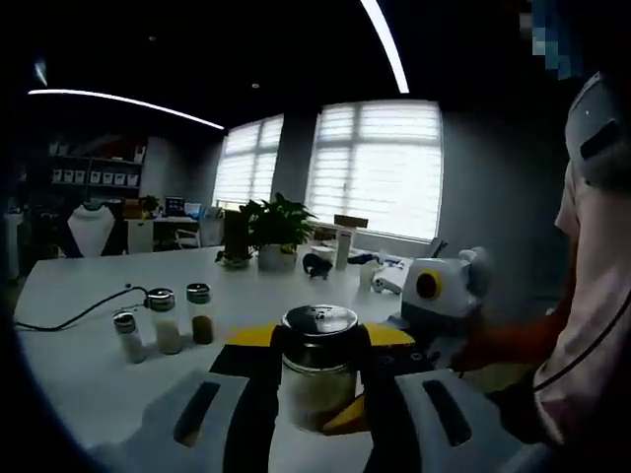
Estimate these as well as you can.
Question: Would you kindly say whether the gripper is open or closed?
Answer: Closed around a jar.

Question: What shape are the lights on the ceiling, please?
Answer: Long, thin strips.

Question: How much farther from the viewer is the spot at (252, 156) than the potted plant @ (276, 229)? Answer in a sentence.
Answer: It's 240.1cm deeper.

Question: Find the depth of the seasoning bottle @ (317, 370). Tell me briefly.
Answer: Approximately 8.7cm.

Question: Kindly provide the distance between the seasoning bottle @ (317, 370) and the potted plant @ (276, 229). Tell me briefly.
Answer: Looks like 90.6cm.

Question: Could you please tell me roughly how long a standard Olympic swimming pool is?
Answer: A standard Olympic swimming pool is 50 metres long.

Question: What is the direct line distance between the spot at (252, 156) and the spot at (460, 278)? Answer in a sentence.
Answer: My estimate is 377.4cm.

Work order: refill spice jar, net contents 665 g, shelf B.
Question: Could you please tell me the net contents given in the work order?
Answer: 665 g

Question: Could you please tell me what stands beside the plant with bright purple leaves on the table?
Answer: The plant's leaves are green, not purple.

